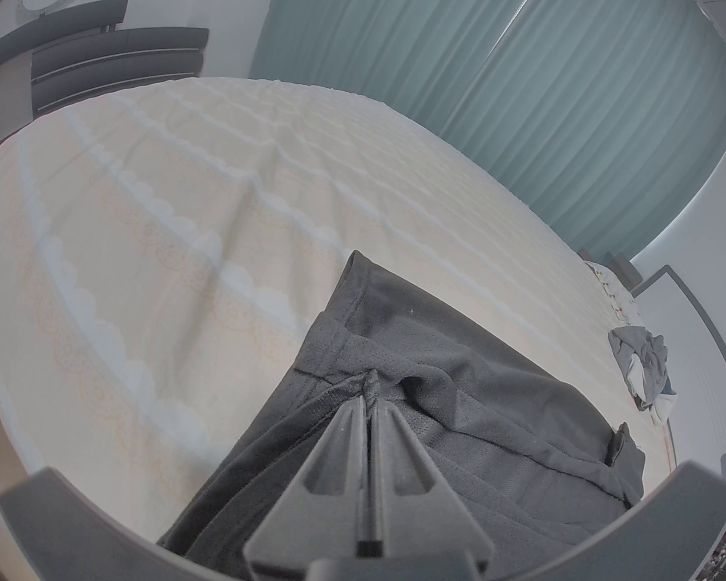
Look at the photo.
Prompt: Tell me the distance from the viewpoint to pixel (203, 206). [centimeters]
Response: About 14.0 centimeters from the camera.

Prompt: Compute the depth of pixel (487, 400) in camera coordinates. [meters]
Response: I'd say 0.129 meters.

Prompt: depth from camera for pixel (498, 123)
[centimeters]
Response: Close to 105.1 centimeters.

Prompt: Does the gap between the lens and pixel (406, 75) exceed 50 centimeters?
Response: yes

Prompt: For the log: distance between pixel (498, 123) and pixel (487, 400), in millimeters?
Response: About 1576 millimeters.

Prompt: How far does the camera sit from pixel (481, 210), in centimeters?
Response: 43.8 centimeters or so.

